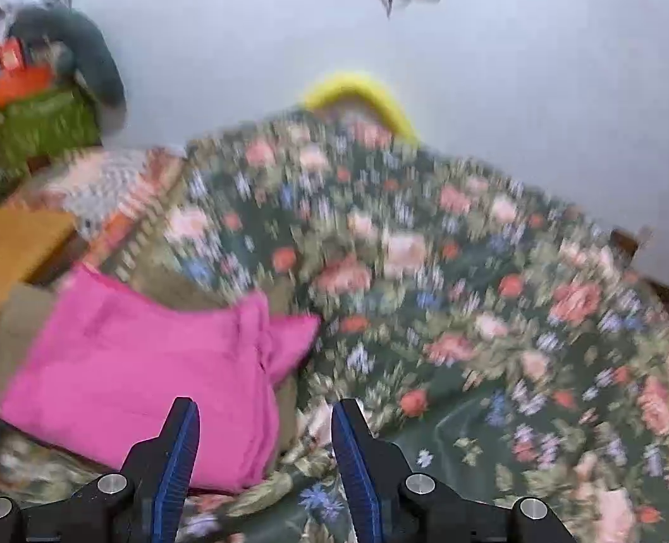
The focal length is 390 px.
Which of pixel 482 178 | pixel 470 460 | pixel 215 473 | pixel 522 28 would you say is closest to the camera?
pixel 215 473

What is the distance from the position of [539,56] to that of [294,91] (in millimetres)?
850

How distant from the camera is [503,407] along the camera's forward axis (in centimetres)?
25.3

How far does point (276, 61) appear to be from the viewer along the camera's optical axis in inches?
46.31

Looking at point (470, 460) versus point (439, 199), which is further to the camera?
point (439, 199)

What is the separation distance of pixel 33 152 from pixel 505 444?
1442 mm

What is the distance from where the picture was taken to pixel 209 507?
18.5cm

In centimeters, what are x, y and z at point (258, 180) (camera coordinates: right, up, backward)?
(-9.6, 12.2, -50.1)

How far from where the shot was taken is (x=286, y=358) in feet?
0.91

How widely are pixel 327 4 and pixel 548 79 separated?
748 mm

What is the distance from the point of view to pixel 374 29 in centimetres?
107.3

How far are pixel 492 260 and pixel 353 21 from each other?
3.296ft

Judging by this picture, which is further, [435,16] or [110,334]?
[435,16]

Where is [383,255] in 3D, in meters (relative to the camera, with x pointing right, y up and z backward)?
(0.055, 0.018, -0.435)

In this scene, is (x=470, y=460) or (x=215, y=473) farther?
(x=470, y=460)

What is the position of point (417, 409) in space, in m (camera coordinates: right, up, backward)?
(0.056, -0.087, -0.238)

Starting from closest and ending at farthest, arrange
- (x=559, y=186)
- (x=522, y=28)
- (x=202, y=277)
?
(x=202, y=277) → (x=522, y=28) → (x=559, y=186)

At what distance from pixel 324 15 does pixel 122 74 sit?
0.80 metres

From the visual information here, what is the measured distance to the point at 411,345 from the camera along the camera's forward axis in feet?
0.95

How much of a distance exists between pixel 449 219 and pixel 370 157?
0.14 m

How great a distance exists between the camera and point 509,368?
277 millimetres

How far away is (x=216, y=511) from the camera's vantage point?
0.18 m

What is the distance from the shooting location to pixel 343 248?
43.4 cm
